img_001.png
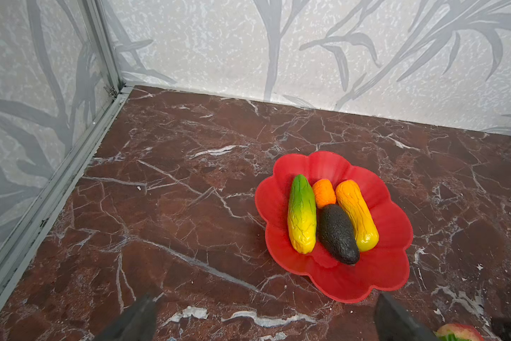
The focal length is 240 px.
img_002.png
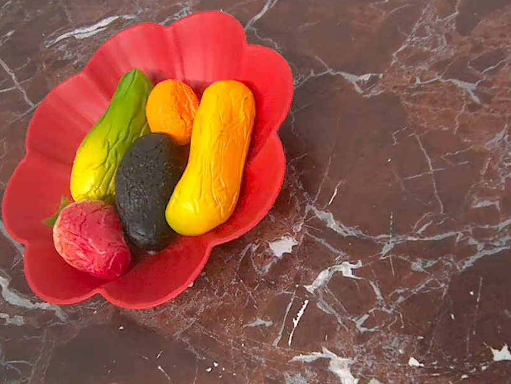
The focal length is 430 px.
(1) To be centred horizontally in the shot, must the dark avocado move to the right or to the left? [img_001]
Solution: left
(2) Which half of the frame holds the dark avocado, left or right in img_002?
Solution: left
